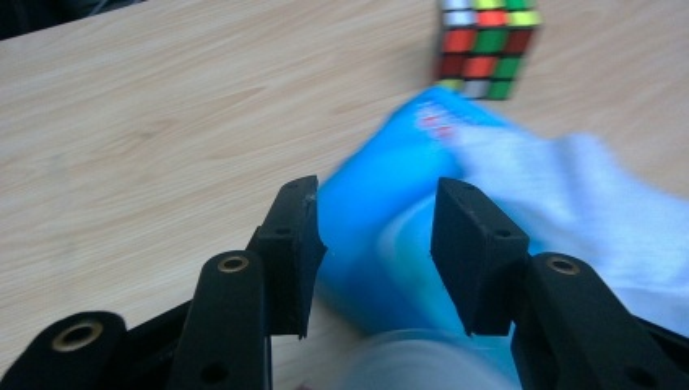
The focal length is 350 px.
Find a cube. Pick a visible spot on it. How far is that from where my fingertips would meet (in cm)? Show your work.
Where the fingertips would meet: at (374, 218), depth: about 11.4 cm
Cube: at (489, 28), depth: about 22.0 cm
Ahead = object depth - fingertip depth = 22.0 - 11.4 = 10.6 cm
Right of the fingertips: about 8.1 cm
Down from the fingertips: about -11.2 cm
Straight-line distance = sqrt(ahead^2 + right^2 + down^2) = sqrt(10.6^2 + 8.1^2 + (-11.2)^2) = 17.4 cm
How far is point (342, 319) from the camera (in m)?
0.176
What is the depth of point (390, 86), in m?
0.271
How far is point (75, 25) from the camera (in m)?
0.350
